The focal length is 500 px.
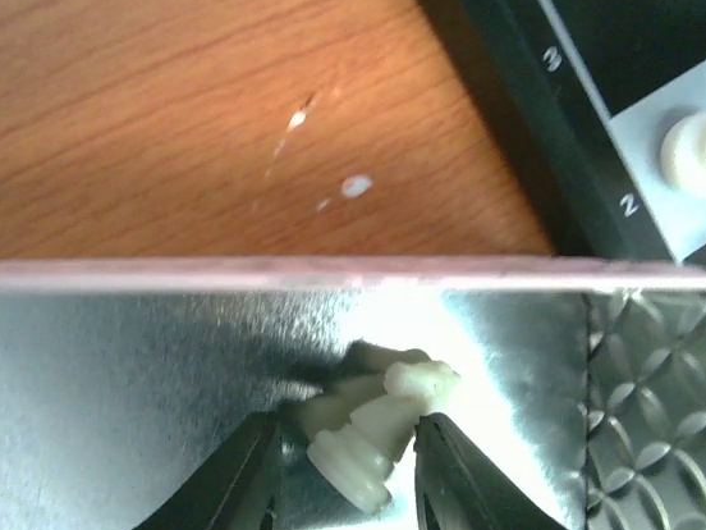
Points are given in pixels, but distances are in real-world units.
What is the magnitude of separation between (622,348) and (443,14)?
75mm

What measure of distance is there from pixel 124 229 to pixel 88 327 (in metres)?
0.020

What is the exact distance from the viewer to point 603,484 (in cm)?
10.6

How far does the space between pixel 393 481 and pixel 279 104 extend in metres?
0.082

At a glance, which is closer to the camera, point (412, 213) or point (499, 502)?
point (499, 502)

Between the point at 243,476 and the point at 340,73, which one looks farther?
the point at 340,73

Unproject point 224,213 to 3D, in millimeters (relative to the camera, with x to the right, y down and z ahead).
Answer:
(-26, -10, 101)

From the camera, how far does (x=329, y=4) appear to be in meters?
0.102

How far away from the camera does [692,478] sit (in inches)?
3.25

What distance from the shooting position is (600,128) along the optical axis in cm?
9.6

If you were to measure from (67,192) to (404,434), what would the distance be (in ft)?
0.262

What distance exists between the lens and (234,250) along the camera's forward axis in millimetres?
101

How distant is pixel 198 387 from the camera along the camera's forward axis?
0.098m

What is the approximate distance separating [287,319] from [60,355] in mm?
44

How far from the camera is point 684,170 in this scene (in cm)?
9.4

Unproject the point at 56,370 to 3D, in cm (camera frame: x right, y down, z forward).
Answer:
(-5.7, 2.0, 9.4)

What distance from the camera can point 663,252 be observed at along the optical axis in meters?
0.099

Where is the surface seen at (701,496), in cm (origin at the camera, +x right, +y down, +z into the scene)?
(5.6, 3.7, 8.1)

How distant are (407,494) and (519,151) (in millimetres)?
75

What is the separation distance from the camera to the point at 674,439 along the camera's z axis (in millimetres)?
86
